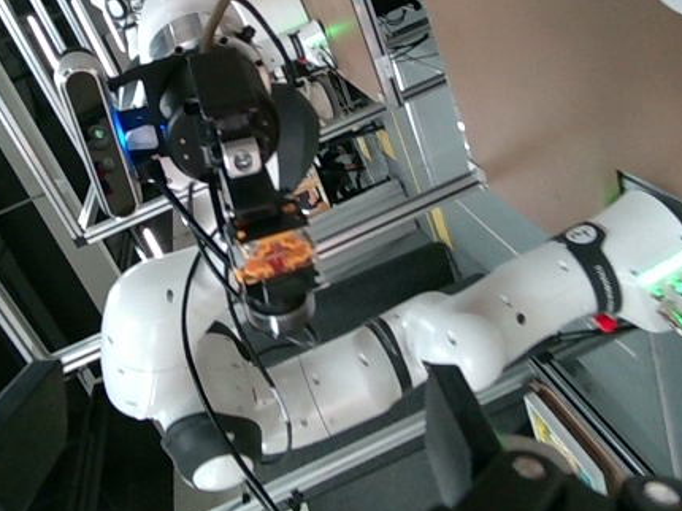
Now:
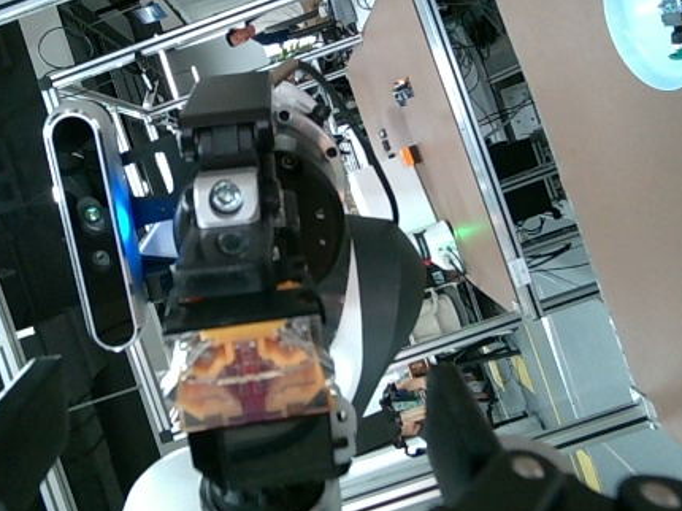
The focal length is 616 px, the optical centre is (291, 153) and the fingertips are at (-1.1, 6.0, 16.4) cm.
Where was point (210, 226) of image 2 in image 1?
[236, 176]
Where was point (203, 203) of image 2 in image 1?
[231, 164]
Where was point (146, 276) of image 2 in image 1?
[137, 167]
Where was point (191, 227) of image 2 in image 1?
[221, 175]
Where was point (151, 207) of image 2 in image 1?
[131, 117]
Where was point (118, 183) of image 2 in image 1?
[113, 110]
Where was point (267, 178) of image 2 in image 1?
[258, 138]
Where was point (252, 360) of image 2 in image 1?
[278, 247]
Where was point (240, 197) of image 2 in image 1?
[251, 159]
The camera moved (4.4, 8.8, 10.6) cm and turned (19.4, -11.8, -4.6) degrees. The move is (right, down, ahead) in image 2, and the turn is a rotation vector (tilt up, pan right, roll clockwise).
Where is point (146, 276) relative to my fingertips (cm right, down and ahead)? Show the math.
Match in image 1: (137, 167)
Lens distortion: small
With the camera's turn undone = (137, 167) rotated by (-19.4, 11.8, 4.6) degrees = (253, 374)
Disparity in x = 253 - 146 = 107 px
Pixels from centre = 253 - 291 = -38 px
Depth = (focal length * move right - pixels from centre * move ahead) / disparity = (616 * 4.4 - (-38) * 10.6) / 107 = (2710.4 - (-402.8)) / 107 = 3113.2 / 107 = 29.1 cm
Right of the camera = (x - centre x) * depth / focal length = (146 - 291) * 29.1 / 616 = -6.8 cm
Down from the camera = (y - centre y) * depth / focal length = (276 - 153) * 29.1 / 616 = 5.8 cm
Offset = (right, down, depth) - fingertips = (-6.8, 5.8, 29.1) - (-1.1, 6.0, 16.4) = (-5.7, -0.2, 12.7) cm
Is that point where the fingertips would close? no
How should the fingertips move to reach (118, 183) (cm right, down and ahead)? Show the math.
Match in image 1: (113, 110)
Lens distortion: small
With the camera's turn undone = (113, 110) rotated by (-19.4, 11.8, 4.6) degrees = (238, 312)
Disparity in y = 312 - 183 = 129 px
Pixels from centre = 312 - 153 = 159 px
Depth = (focal length * move down - pixels from centre * move ahead) / disparity = (616 * 8.8 - 159 * 10.6) / 129 = (5420.8 - 1685.4) / 129 = 3735.4 / 129 = 29.0 cm
Right of the camera = (x - centre x) * depth / focal length = (118 - 291) * 29.0 / 616 = -8.1 cm
Down from the camera = (y - centre y) * depth / focal length = (183 - 153) * 29.0 / 616 = 1.4 cm
Offset = (right, down, depth) - fingertips = (-8.1, 1.4, 29.0) - (-1.1, 6.0, 16.4) = (-7.0, -4.6, 12.6) cm
Is that point where the fingertips would close? no
